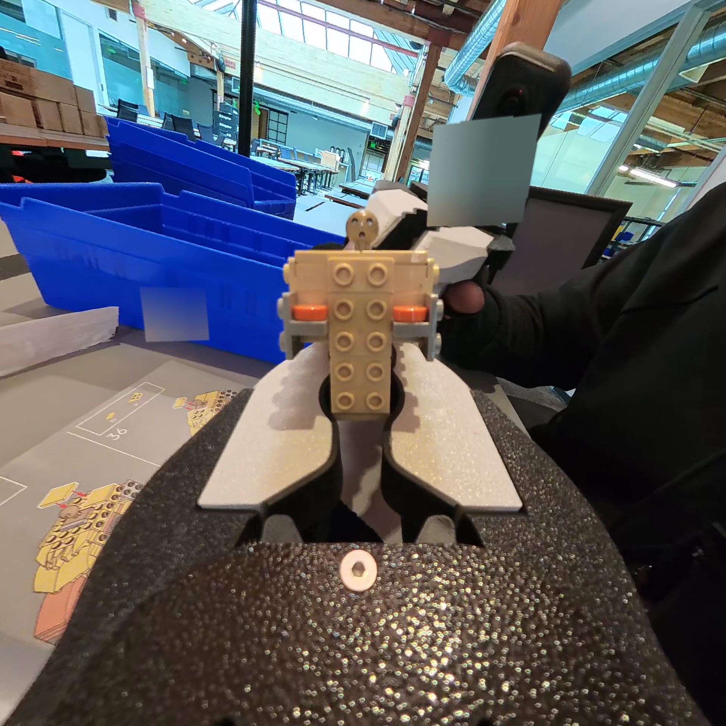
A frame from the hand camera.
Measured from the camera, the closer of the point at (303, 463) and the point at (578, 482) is the point at (303, 463).
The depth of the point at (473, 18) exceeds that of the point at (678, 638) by 411.0 centimeters.
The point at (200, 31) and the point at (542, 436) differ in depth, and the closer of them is the point at (542, 436).
